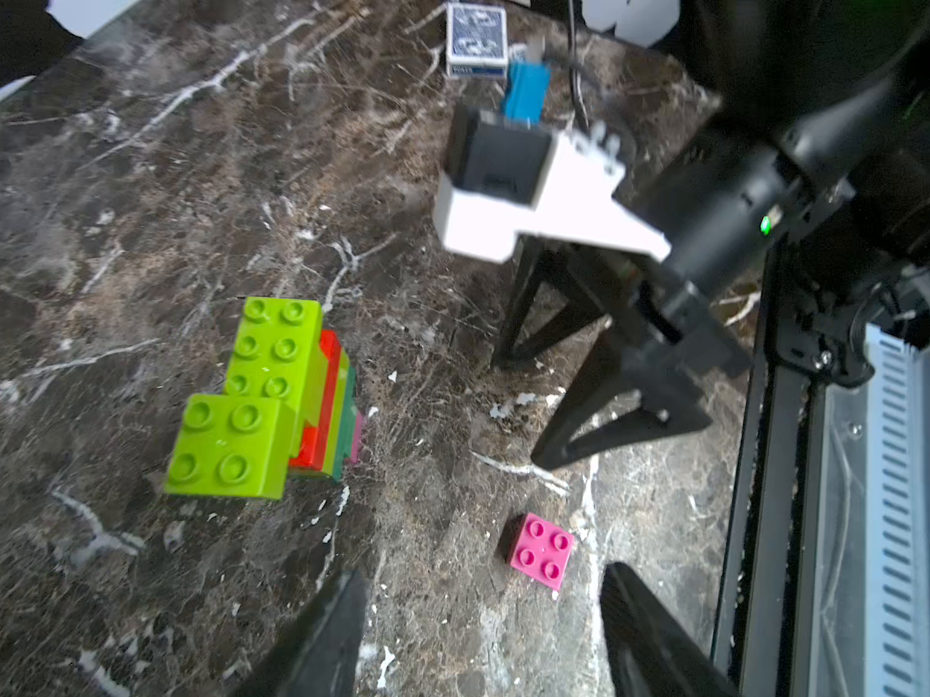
Question: Give me the side offset to the long lime brick at pixel (230, 453), measured from the fingertips. Use cm. No need to be exact. Leave out the unit. Use signs: + is right.
Answer: -8

Question: What is the projected distance from the fingertips to the pink brick at pixel (544, 544) along the approach direction? Use cm. No need to be exact. Leave out the unit.
Answer: 11

Question: Which way should the end effector shift to line up with the pink brick at pixel (544, 544), left or right?
Answer: right

